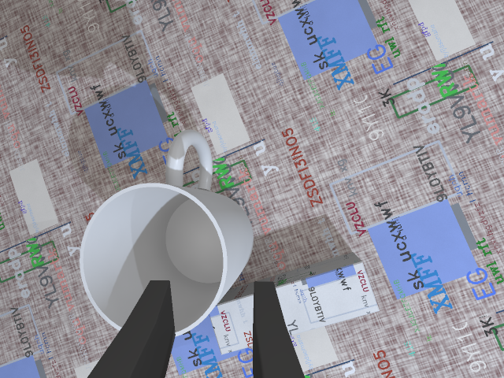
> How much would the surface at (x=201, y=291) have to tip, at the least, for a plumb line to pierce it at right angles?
88 degrees
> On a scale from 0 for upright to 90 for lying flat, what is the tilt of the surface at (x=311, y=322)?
90 degrees
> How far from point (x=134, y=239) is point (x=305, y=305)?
128 millimeters
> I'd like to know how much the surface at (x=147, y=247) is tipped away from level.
88 degrees
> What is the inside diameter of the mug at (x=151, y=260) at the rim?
78 millimeters
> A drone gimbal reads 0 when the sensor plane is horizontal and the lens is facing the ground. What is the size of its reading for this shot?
9 degrees
